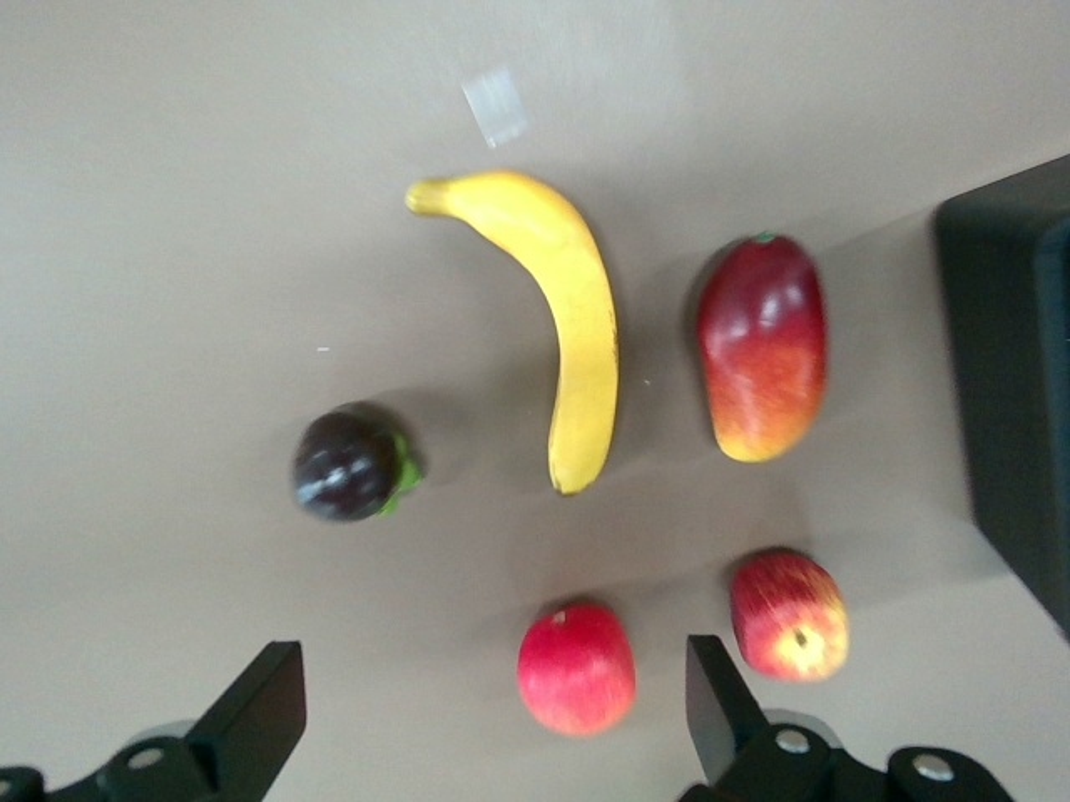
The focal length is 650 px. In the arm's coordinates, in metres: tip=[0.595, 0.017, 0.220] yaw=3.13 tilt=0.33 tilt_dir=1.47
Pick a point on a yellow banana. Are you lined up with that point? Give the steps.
Yellow banana: at (577, 319)
Spot straight below the gripper: (532, 355)
Gap right in the image ≈ 0.025 m
Gap up in the image ≈ 0.030 m
Image right, in the arm's axes = (cos(yaw), sin(yaw)) = (cos(3.13), sin(3.13)) = (-1.000, 0.012)
Image up, in the arm's axes = (-sin(yaw), cos(yaw)) = (-0.012, -1.000)
Move = gap right × image right + gap up × image up = 0.025 × (-1.000, 0.012) + 0.030 × (-0.012, -1.000) = (-0.025, -0.030) m
New position = tip + move = (0.595, 0.017) + (-0.025, -0.030) = (0.570, -0.013) m
Distance to move = √((-0.025)² + (-0.030)²) = 0.039 m
Lined up (within 0.02 m)? 0.039 ≥ 0.02, so no
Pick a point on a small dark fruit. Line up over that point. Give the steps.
Small dark fruit: at (348, 466)
Spot straight below the gripper: (532, 355)
Gap right in the image ≈ -0.097 m
Gap up in the image ≈ -0.045 m
Image right, in the arm's axes = (cos(yaw), sin(yaw)) = (cos(3.13), sin(3.13)) = (-1.000, 0.012)
Image up, in the arm's axes = (-sin(yaw), cos(yaw)) = (-0.012, -1.000)
Move = gap right × image right + gap up × image up = -0.097 × (-1.000, 0.012) + (-0.045) × (-0.012, -1.000) = (0.098, 0.044) m
New position = tip + move = (0.595, 0.017) + (0.098, 0.044) = (0.693, 0.061) m
Distance to move = √(0.098² + 0.044²) = 0.107 m
Lined up before moving (within 0.02 m)? 0.107 ≥ 0.02, so no
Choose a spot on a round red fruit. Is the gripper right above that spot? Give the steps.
Round red fruit: at (577, 670)
Spot straight below the gripper: (532, 355)
Gap right in the image ≈ 0.025 m
Gap up in the image ≈ -0.179 m
Image right, in the arm's axes = (cos(yaw), sin(yaw)) = (cos(3.13), sin(3.13)) = (-1.000, 0.012)
Image up, in the arm's axes = (-sin(yaw), cos(yaw)) = (-0.012, -1.000)
Move = gap right × image right + gap up × image up = 0.025 × (-1.000, 0.012) + (-0.179) × (-0.012, -1.000) = (-0.023, 0.179) m
New position = tip + move = (0.595, 0.017) + (-0.023, 0.179) = (0.572, 0.196) m
Distance to move = √((-0.023)² + 0.179²) = 0.180 m
Lined up (within 0.02 m)? 0.180 ≥ 0.02, so no
